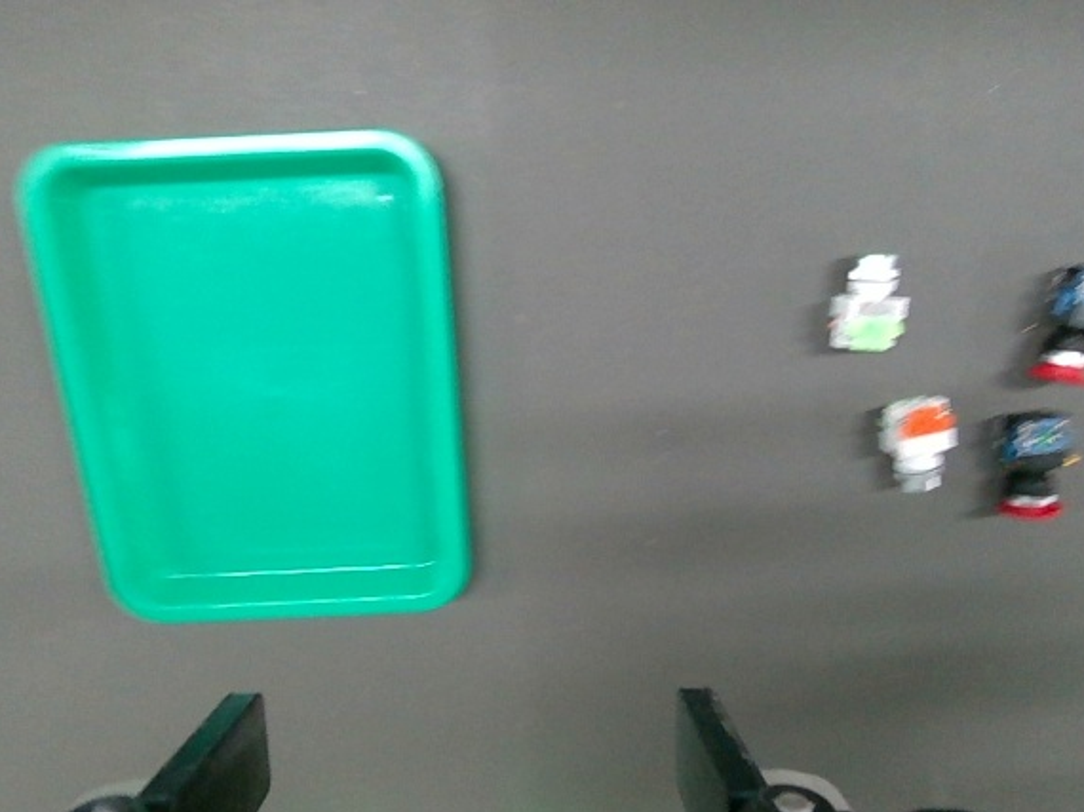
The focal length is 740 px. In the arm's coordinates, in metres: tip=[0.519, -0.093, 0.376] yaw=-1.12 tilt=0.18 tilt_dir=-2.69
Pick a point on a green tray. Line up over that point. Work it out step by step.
Green tray: at (449, 381)
Spot straight below the gripper: (505, 409)
Error right in the image ~ -0.036 m
Error up in the image ~ 0.026 m
Image right, in the arm's axes = (cos(yaw), sin(yaw)) = (cos(-1.12), sin(-1.12)) = (0.436, -0.900)
Image up, in the arm's axes = (-sin(yaw), cos(yaw)) = (0.900, 0.436)
Move = error right * image right + error up * image up = -0.036 * (0.436, -0.900) + 0.026 * (0.900, 0.436) = (0.008, 0.044) m
Goal = tip + move = (0.519, -0.093) + (0.008, 0.044) = (0.527, -0.049) m
Length of the move = sqrt(0.008**2 + 0.044**2) = 0.045 m
Already lined up (within 0.02 m)? 0.045 >= 0.02, so no
